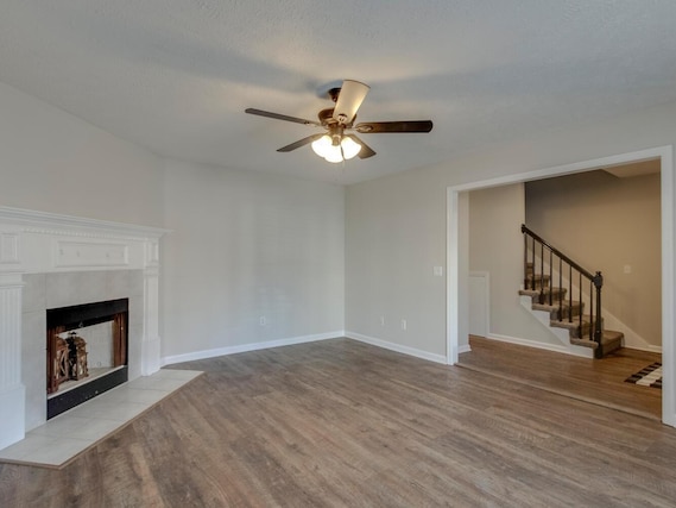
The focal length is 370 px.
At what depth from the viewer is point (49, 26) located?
1893mm

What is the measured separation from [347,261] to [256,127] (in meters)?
3.16

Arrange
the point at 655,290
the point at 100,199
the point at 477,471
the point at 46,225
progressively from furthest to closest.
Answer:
the point at 655,290
the point at 100,199
the point at 46,225
the point at 477,471

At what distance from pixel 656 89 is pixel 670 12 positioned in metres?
1.07

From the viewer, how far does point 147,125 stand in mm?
3318

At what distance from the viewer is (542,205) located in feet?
21.6

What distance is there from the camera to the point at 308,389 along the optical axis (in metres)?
3.68

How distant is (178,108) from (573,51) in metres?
2.80

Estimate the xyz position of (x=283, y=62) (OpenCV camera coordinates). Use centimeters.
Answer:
(-34, -118, 226)

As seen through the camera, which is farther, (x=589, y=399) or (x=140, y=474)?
(x=589, y=399)

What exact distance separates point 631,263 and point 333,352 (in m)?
4.70

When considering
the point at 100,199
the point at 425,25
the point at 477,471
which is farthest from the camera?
the point at 100,199

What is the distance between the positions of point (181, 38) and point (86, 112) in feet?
5.23

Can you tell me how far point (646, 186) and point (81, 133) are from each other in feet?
23.8

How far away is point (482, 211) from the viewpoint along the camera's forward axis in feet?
20.3

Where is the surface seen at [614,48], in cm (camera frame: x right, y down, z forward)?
(160, -119, 219)

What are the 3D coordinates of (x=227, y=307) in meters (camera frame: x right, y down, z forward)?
(-1.50, 0.72, 4.90)

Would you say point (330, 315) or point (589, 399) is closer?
point (589, 399)

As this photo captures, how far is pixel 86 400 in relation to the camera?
319cm

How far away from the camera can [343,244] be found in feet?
20.2

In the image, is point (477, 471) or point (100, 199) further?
point (100, 199)

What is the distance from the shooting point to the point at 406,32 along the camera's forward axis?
1.99m

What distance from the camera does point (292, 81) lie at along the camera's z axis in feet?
8.18
